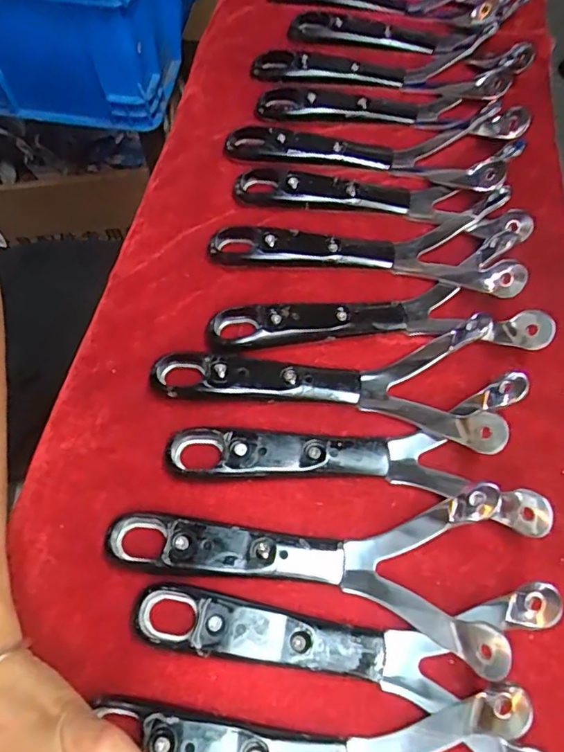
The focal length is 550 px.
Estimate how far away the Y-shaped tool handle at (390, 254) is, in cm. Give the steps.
Edge pixels: (212, 235), (528, 272)
Actual span ~ 21.1 cm
Span in the image = sqrt((528 - 212)**2 + (272 - 235)**2) = 318 px
Depth = focal length * actual span / span in the image = 550 * 21.1 / 318 = 36.5 cm
